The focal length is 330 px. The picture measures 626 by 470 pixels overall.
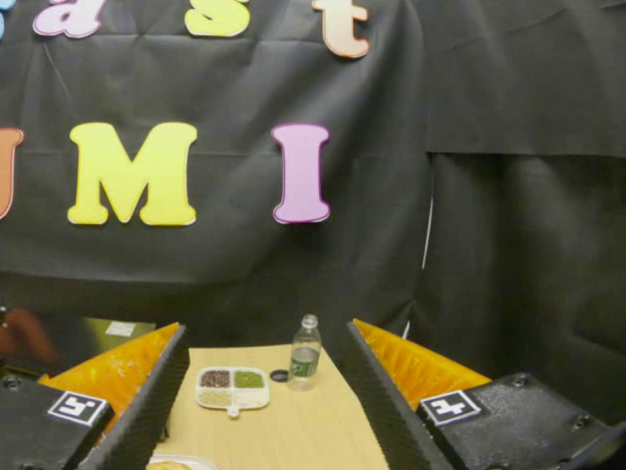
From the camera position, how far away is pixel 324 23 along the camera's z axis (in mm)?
801

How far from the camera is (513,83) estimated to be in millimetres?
632

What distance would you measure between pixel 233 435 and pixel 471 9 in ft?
4.57

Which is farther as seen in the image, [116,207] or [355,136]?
[355,136]

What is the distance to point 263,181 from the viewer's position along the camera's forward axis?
82.6cm

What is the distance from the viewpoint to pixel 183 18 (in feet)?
2.14

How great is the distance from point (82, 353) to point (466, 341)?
3.117ft

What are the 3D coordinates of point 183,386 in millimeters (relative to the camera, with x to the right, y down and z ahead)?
(-274, 402, 613)

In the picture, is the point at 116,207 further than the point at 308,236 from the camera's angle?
No

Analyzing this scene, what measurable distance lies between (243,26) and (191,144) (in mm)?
436

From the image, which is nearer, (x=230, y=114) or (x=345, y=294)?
(x=230, y=114)

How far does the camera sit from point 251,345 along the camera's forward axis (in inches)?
35.65

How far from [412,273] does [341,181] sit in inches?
17.32

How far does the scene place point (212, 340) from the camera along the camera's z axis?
855 mm

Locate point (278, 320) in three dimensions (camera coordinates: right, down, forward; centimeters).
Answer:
(-9.5, 29.1, 92.1)

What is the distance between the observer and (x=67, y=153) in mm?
623

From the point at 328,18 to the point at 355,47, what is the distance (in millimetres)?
143

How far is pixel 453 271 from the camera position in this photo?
911 mm

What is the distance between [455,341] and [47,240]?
1.22m

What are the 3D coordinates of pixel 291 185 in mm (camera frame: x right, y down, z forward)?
(-57, -150, 848)

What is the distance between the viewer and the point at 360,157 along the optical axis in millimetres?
925
